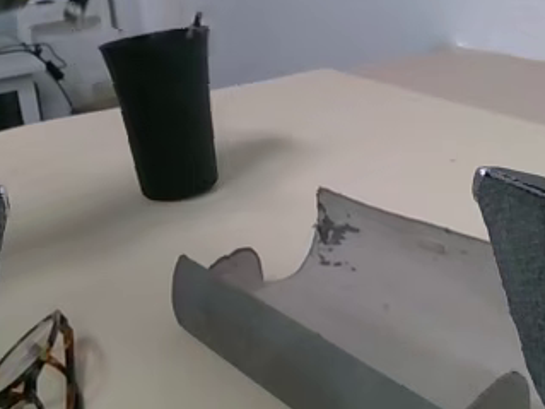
[request] What's the 3D distance pixel (199, 284) to pixel (533, 355), in metres? Round it. Just the number.
[reply] 0.23
[request] Tell me the distance from the viewpoint to pixel (533, 355). I need it in metres. Round it. Just the number.
[reply] 0.09
[request] Guess how far pixel (98, 312) is from the lens. I need it in metres. Round it. Just the number.
[reply] 0.35
[request] Let me check the distance from pixel (98, 312) to pixel (265, 326). I need it in metres. Round it. Just the number.
[reply] 0.11
[request] Estimate depth: pixel (156, 132). I need it in metres. Round it. Just the number.
[reply] 0.47
[request] Pixel (265, 326) and pixel (226, 235): which of them is farther from the lens?
[reply] pixel (226, 235)
[request] Nearer to camera: pixel (501, 218), or pixel (199, 284)?
[reply] pixel (501, 218)
